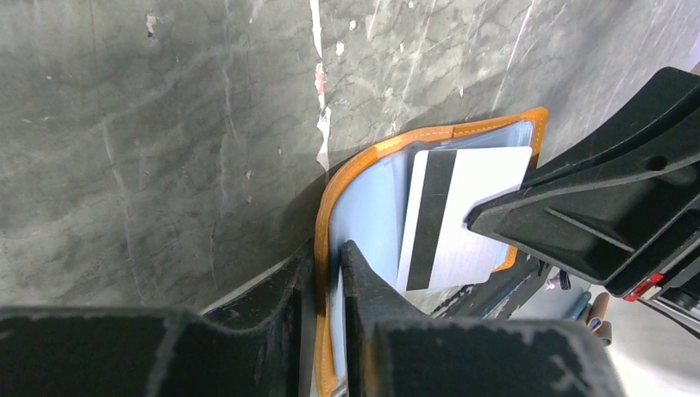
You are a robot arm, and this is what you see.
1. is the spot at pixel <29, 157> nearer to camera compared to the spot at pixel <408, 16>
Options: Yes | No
Yes
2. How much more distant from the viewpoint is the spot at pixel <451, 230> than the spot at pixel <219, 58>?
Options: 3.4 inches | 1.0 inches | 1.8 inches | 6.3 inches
3.4 inches
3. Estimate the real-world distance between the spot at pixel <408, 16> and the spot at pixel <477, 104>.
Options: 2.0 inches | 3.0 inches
3.0 inches
